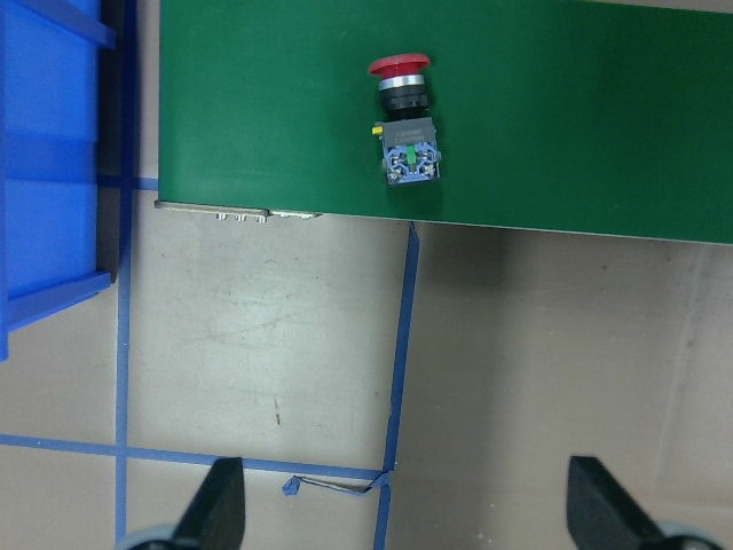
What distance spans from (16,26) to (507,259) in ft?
1.226

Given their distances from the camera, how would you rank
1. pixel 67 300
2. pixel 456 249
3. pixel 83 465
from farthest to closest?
pixel 83 465 > pixel 456 249 > pixel 67 300

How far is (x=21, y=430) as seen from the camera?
47.3 centimetres

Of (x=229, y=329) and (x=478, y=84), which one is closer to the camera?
(x=478, y=84)

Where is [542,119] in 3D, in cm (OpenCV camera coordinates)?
(11.6, -10.6, 35.8)

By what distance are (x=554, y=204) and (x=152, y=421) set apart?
1.247 feet

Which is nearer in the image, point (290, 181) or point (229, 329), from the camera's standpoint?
point (290, 181)

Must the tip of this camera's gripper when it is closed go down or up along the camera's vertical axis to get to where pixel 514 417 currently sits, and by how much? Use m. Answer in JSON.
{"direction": "down", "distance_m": 0.066}

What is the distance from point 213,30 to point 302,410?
30.7 cm

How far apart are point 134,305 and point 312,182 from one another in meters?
0.204

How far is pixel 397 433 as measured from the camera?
0.470 meters

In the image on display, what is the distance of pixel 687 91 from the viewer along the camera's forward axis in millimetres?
355

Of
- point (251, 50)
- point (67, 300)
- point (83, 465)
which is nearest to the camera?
point (251, 50)

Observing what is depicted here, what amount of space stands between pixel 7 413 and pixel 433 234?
0.407 metres

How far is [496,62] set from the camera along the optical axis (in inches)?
13.88

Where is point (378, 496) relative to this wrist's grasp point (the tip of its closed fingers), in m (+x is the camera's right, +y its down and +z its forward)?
(-0.004, 0.141, 0.319)

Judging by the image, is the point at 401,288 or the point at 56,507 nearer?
the point at 401,288

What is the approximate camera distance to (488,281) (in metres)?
0.446

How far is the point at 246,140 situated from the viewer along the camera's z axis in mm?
362

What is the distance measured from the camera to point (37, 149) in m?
0.347

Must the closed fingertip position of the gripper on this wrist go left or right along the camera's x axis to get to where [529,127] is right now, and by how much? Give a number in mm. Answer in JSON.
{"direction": "right", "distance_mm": 96}

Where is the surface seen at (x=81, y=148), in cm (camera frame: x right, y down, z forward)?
(-21.9, -9.8, 40.4)

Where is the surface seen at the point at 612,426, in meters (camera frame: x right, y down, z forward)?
(0.213, 0.132, 0.467)

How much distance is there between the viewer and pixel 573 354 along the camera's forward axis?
0.456 meters

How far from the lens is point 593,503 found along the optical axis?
0.129 metres

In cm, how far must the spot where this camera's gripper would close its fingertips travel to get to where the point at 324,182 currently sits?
24.2

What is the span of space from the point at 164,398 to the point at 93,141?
0.222 m
